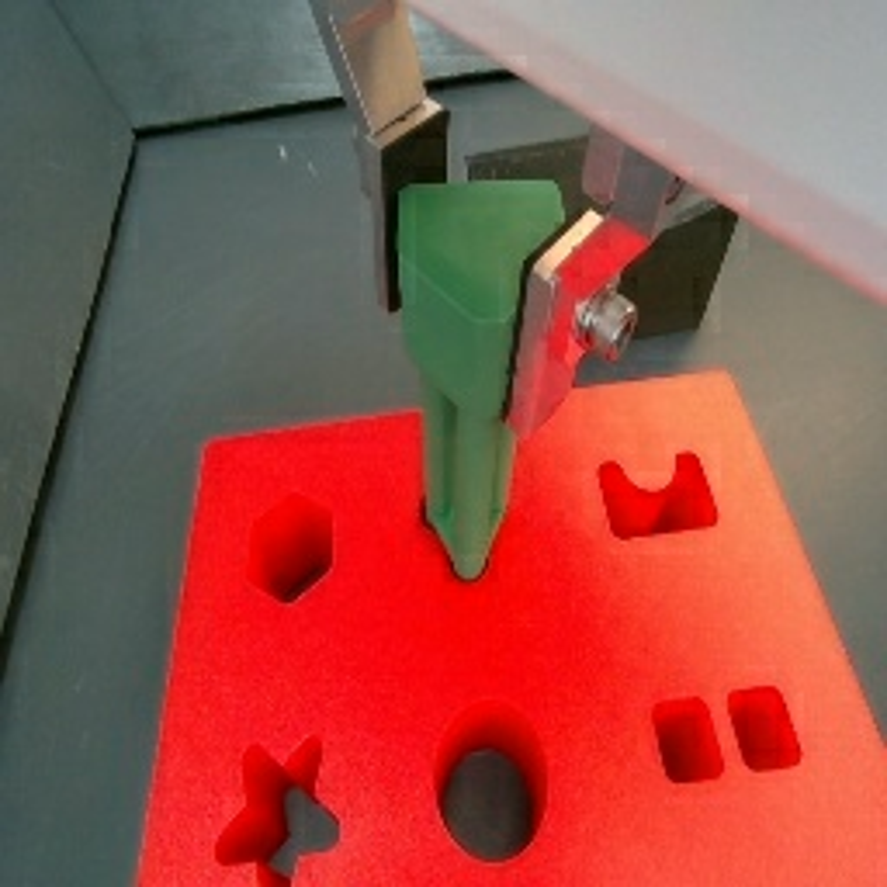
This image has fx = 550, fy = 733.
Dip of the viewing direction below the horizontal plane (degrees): 54
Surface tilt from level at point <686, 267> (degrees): 89
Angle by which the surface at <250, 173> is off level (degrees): 0
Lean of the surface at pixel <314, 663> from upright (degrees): 89
